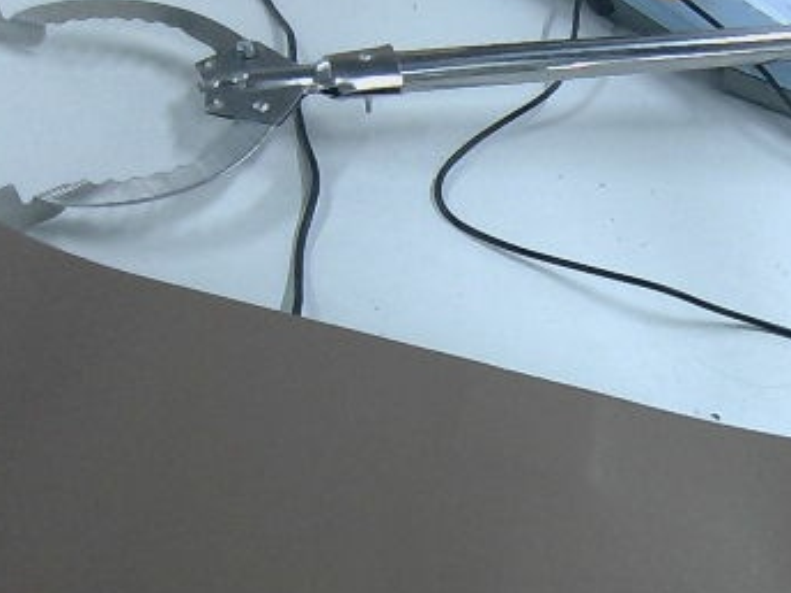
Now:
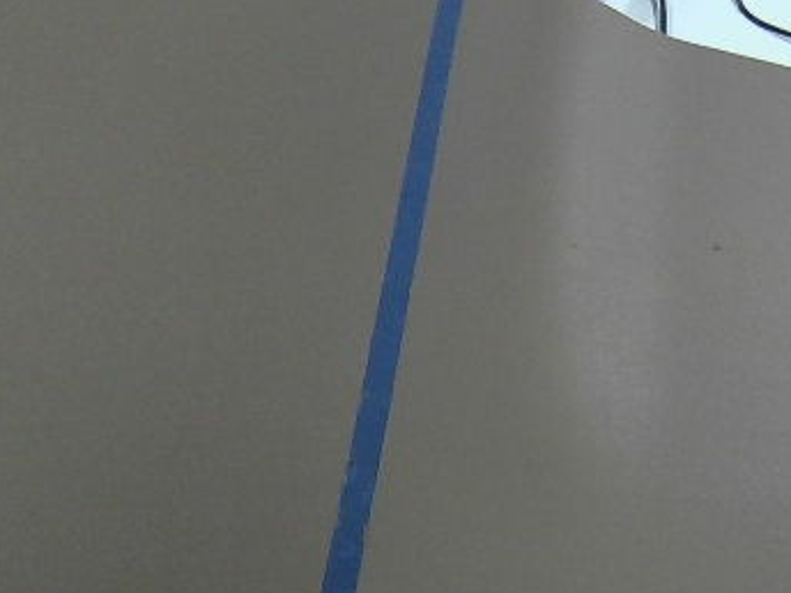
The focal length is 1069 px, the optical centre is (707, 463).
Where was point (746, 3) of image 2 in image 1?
[448, 200]
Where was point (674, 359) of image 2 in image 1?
out of view
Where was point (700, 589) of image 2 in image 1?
out of view
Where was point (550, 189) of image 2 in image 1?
out of view
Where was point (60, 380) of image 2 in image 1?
out of view
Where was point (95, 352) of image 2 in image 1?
out of view
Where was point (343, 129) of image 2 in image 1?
out of view
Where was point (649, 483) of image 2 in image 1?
out of view
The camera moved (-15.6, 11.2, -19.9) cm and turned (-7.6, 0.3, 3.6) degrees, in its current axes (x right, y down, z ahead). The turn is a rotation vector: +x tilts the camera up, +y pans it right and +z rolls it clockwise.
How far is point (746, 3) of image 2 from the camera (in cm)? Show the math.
In image 1: (448, 200)
Lens distortion: small
With the camera's turn undone = (448, 200) rotated by (7.6, -0.3, -3.6) degrees = (410, 61)
Shift in x = 410 - 746 = -336 px
Pixels from centre = 410 - 707 = -297 px
Depth = (focal length * move right - pixels from centre * move ahead) / shift = (1069 * (-15.6) - (-297) * (-19.9)) / (-336) = (-16676.4 - 5910.3) / (-336) = -22586.7 / (-336) = 67.2 cm
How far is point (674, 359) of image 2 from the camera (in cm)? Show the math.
In image 1: out of view, so can't triangulate
Depth by eye ≈ 40.5 cm
